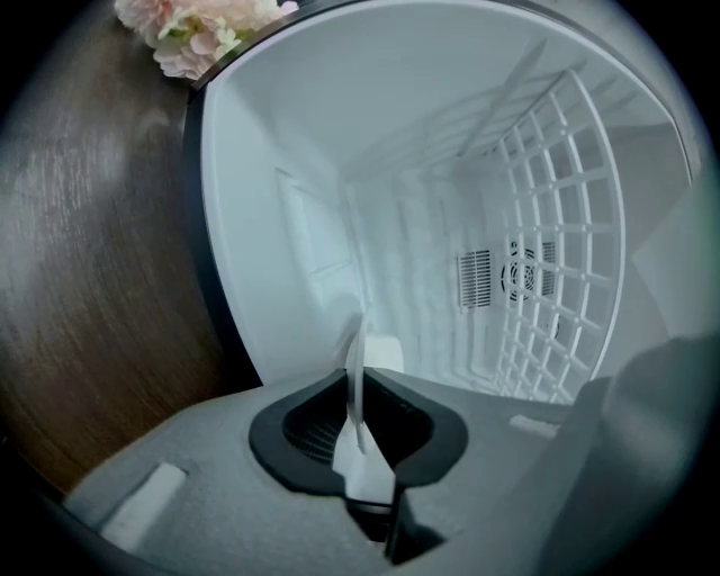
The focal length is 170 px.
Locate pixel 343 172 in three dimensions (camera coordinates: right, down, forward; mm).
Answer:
(-17, -138, 182)

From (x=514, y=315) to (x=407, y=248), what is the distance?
0.175m

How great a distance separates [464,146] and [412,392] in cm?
23.8

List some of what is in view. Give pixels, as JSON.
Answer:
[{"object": "plate", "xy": [353, 351]}]

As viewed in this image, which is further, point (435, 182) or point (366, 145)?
point (435, 182)

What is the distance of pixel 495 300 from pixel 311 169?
30.2 cm

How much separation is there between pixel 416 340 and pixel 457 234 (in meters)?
0.179

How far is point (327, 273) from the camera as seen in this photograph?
14.2 cm

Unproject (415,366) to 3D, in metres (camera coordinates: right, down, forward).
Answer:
(0.105, 0.144, 0.284)

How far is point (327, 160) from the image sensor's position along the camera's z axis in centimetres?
14.6

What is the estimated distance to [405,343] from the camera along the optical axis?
0.907 ft

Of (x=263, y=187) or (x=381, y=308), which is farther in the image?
(x=381, y=308)

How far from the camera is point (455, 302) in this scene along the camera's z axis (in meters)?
0.243

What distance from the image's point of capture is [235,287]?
6.1 cm

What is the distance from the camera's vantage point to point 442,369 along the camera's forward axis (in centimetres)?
27.5

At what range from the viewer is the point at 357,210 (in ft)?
0.752

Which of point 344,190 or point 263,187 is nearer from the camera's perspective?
point 263,187

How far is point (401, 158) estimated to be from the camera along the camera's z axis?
164 millimetres
